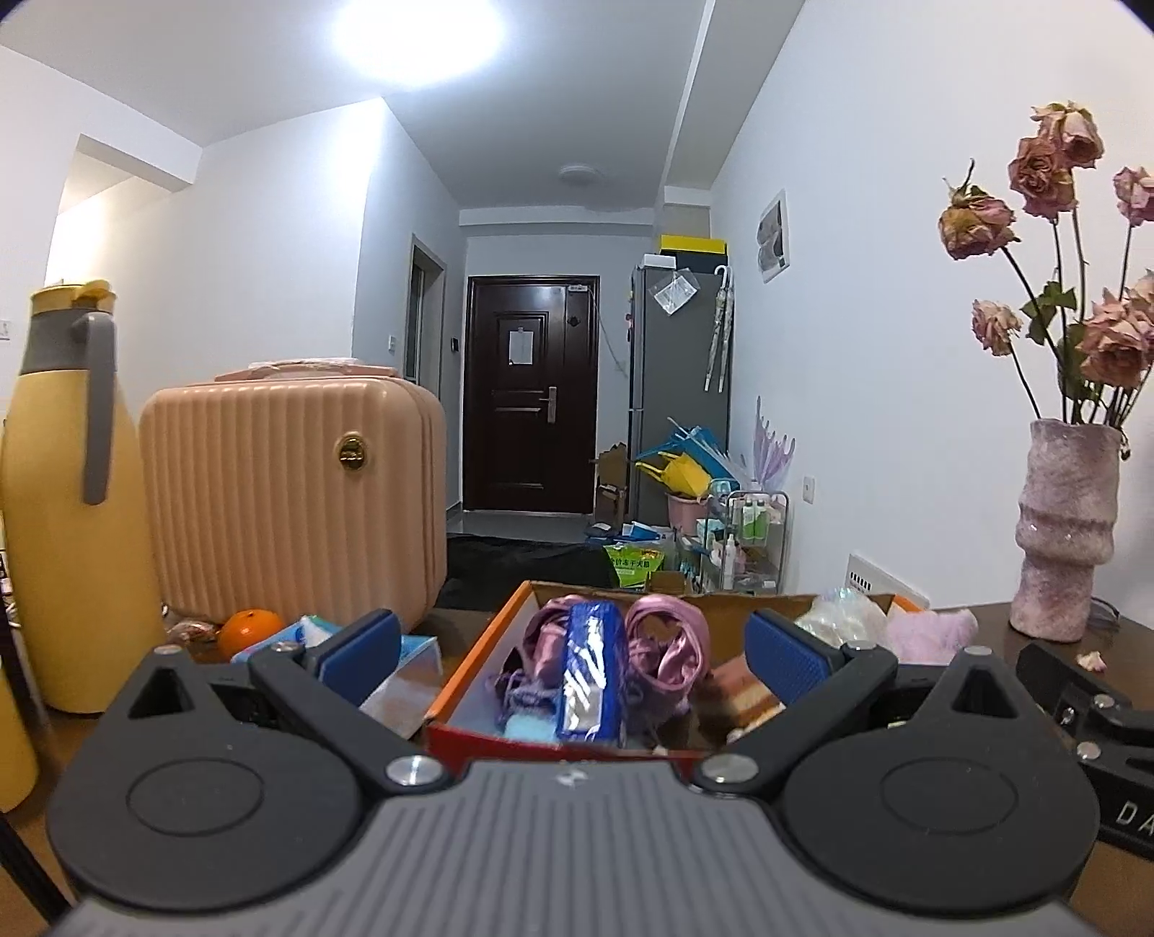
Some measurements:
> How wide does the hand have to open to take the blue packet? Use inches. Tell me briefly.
The blue packet: about 1.1 in.
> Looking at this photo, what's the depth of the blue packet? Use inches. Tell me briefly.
It's about 8.4 in away.
